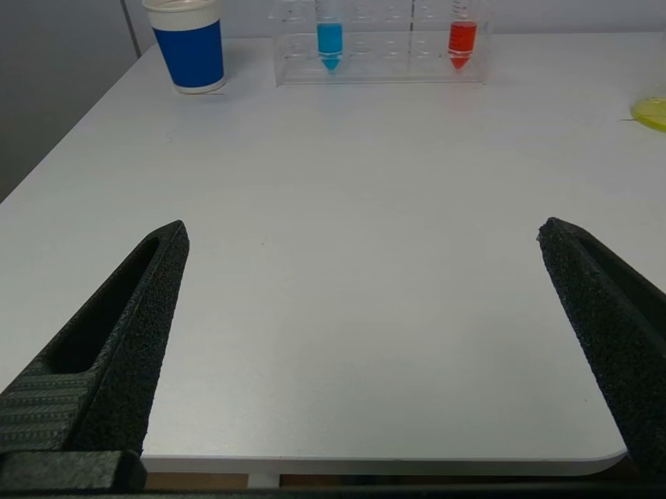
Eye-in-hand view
Operator: Tell me the distance from the viewpoint to pixel [643, 45]. Give it in centimetres. Digits only.
Robot: 59.1
Operator: Tell me the distance from the viewpoint to pixel [628, 400]. Give it in centimetres. Digits only.
Robot: 8.3
Operator: Tell me the distance from the viewpoint to pixel [309, 79]. Give it in centimetres. Digits only.
Robot: 53.7
Operator: Tell me the distance from the viewpoint to pixel [79, 335]. Give it in centimetres. Digits only.
Robot: 8.1
Operator: Tell me the distance from the viewpoint to pixel [481, 226]. Give it in centimetres. Digits only.
Robot: 33.3
Operator: Tell me the distance from the viewpoint to pixel [602, 131]. Give it in centimetres. Digits only.
Robot: 43.2
